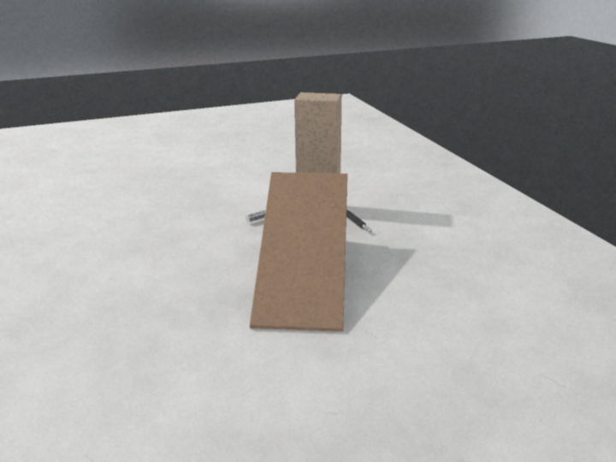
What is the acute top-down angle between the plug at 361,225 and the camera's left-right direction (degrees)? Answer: 64°
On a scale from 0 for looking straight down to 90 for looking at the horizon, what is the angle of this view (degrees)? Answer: 63°
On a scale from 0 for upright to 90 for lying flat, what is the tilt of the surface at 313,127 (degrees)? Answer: 0°
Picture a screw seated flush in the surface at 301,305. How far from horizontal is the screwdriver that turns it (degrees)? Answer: 66°
